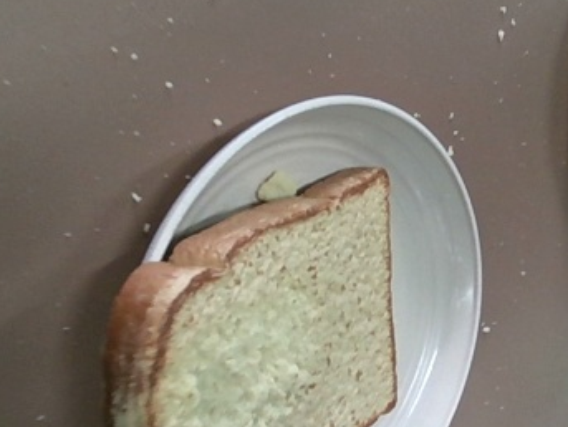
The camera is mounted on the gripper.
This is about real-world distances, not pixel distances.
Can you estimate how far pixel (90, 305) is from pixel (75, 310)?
0.5 cm
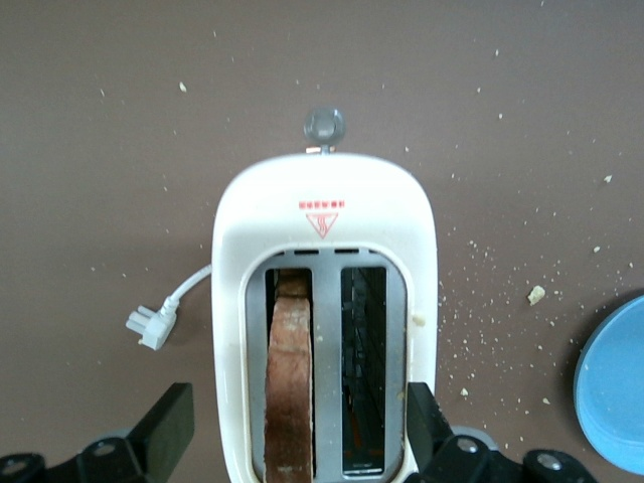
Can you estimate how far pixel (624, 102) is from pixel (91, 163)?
50.1 cm
